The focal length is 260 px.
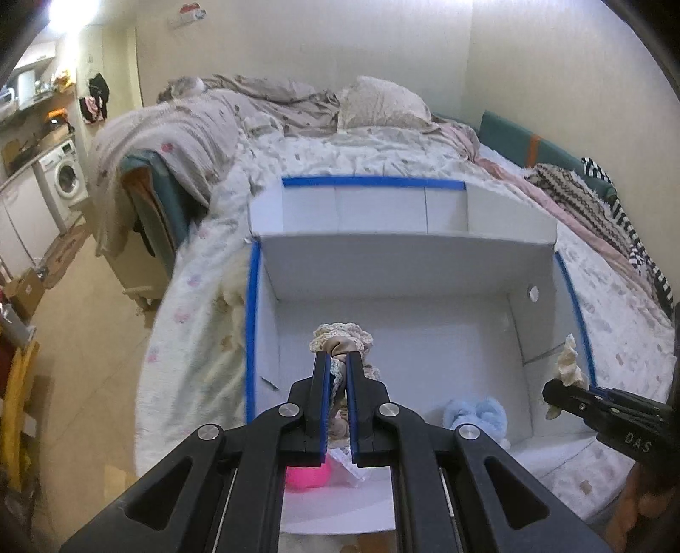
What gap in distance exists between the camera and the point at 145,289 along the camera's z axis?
807 millimetres

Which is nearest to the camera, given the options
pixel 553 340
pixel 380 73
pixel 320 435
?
pixel 320 435

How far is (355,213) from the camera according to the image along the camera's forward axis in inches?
16.66

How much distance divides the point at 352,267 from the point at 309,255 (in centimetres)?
4.7

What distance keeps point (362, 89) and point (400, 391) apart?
45.66 inches

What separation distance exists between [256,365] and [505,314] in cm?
33.0

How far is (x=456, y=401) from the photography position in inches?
9.06

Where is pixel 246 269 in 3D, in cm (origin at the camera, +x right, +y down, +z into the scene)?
(-11.2, -2.5, 30.9)

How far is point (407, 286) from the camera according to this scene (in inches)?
11.73

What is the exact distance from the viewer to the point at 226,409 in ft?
0.860

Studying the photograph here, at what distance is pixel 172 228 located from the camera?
1.399 feet

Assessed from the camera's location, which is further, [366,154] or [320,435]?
[366,154]

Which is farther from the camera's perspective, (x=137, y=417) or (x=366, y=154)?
(x=366, y=154)

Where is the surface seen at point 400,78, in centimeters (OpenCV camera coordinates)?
(40.2, -133.3, 121.9)

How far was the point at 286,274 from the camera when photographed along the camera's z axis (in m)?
0.259

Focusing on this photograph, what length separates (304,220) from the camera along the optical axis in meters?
0.417

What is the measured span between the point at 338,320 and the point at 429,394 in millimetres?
138

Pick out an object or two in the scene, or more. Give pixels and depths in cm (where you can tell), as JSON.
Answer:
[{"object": "washing machine", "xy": [63, 179]}, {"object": "striped knit", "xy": [595, 204]}, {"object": "pink ball", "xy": [304, 476], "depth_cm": 19.5}, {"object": "bed", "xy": [204, 340], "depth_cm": 30.8}]
